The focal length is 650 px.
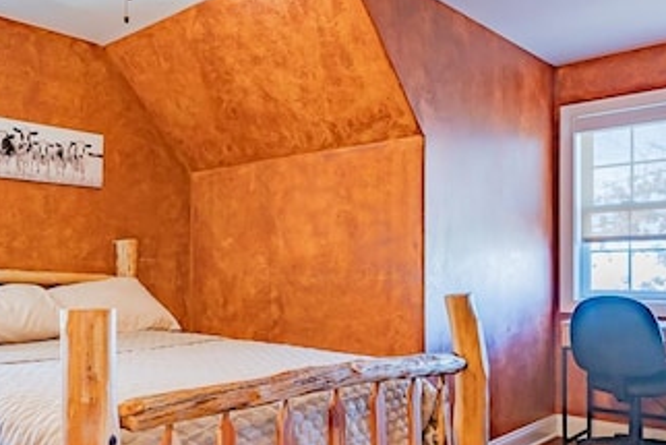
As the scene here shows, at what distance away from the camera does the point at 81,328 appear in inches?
48.3

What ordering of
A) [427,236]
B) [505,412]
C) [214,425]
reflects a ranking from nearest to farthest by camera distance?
[214,425] < [427,236] < [505,412]

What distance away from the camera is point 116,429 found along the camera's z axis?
1.25m

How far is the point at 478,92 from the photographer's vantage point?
3.85m

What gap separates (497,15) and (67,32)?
2.38 meters

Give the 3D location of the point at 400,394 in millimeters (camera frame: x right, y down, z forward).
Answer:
(216, 573, 2147)

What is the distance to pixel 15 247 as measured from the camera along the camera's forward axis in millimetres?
3299

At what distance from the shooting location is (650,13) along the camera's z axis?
3.86 m

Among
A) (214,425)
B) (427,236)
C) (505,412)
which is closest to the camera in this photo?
(214,425)

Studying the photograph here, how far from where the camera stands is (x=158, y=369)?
2.16 metres

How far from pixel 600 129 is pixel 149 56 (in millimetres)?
2887

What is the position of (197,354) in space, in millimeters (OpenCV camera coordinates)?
(-559, 544, 2557)

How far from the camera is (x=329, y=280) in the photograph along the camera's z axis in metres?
3.61

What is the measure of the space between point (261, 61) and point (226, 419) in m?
2.40

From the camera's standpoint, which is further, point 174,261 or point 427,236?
point 174,261

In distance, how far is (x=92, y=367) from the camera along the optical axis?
122 cm

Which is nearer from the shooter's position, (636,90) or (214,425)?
(214,425)

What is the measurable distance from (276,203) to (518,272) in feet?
5.08

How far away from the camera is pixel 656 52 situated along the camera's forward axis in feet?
14.4

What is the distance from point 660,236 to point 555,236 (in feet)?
1.95

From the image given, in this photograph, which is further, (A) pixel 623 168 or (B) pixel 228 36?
(A) pixel 623 168

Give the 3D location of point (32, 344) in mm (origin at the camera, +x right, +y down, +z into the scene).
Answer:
(-1388, 558, 2770)

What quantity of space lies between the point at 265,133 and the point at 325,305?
1063 mm
